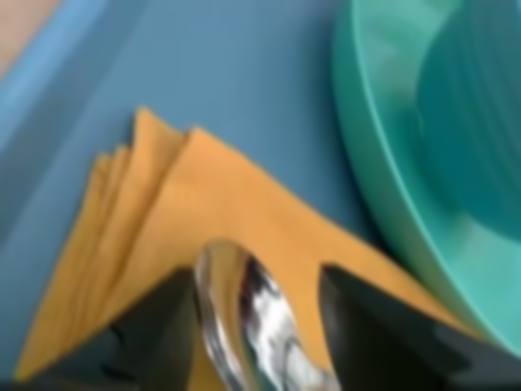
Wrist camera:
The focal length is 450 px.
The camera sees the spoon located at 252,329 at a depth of 115 mm.
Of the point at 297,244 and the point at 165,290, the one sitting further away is the point at 297,244.
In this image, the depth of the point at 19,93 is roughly 104 mm.
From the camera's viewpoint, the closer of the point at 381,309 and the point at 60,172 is the point at 381,309.
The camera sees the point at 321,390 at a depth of 137 mm.
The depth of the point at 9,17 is 132 mm.
